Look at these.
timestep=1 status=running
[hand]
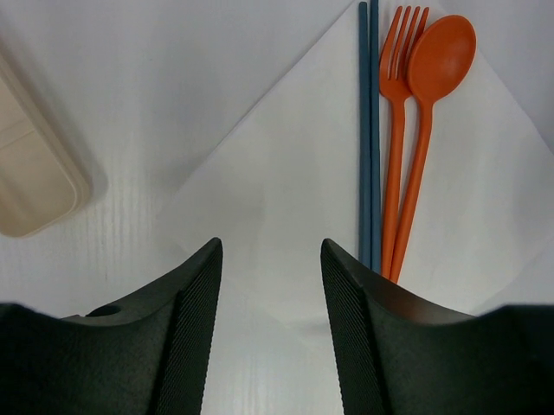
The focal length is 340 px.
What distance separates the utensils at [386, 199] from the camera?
about 21 cm
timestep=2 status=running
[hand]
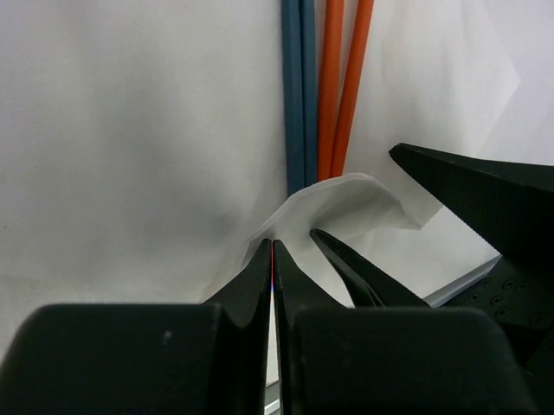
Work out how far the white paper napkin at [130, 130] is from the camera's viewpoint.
about 11 cm
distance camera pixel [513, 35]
about 23 cm
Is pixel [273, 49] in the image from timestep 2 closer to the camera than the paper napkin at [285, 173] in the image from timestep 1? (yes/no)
yes
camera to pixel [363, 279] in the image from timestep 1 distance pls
about 10 cm
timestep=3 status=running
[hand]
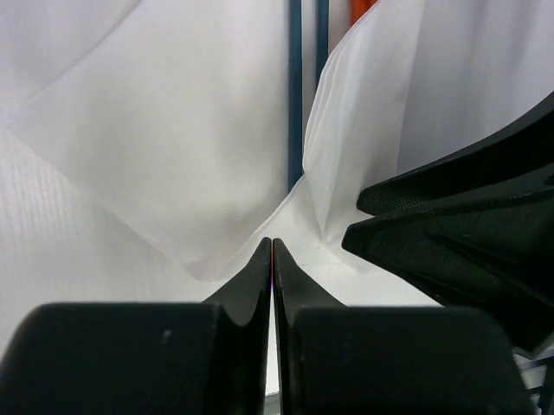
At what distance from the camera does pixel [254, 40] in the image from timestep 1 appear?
about 19 cm
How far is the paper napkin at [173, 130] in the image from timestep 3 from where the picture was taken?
about 15 cm
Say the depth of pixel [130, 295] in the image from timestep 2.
about 13 cm
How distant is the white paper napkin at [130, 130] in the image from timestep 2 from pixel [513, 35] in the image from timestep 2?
about 26 cm
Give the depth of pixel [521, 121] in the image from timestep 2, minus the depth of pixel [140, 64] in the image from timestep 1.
10 cm
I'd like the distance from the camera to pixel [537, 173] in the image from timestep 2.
about 13 cm
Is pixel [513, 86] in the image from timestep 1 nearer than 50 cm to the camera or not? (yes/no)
yes
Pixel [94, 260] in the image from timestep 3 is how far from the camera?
about 16 cm
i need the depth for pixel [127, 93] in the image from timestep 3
about 15 cm
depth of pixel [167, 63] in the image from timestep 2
about 11 cm
